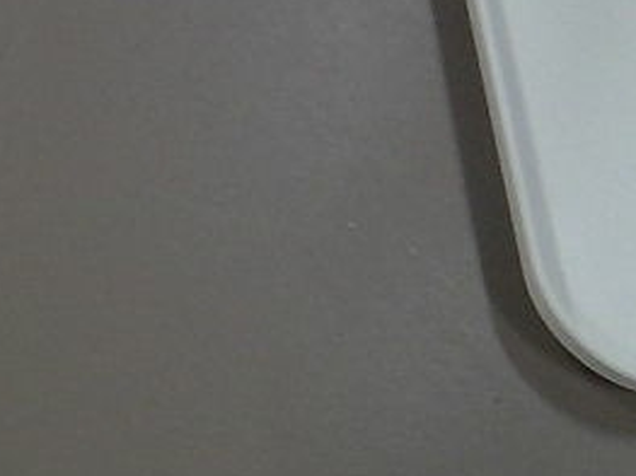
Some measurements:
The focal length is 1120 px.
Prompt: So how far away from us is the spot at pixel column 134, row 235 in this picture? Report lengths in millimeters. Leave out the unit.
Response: 289

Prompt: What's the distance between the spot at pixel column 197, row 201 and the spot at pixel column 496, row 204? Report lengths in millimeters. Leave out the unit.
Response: 85

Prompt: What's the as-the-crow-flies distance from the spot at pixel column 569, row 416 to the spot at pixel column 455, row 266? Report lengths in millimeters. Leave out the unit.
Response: 49

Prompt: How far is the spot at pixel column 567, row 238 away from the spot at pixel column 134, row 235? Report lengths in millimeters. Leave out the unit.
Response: 119

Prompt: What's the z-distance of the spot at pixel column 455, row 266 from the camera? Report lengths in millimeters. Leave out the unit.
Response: 310

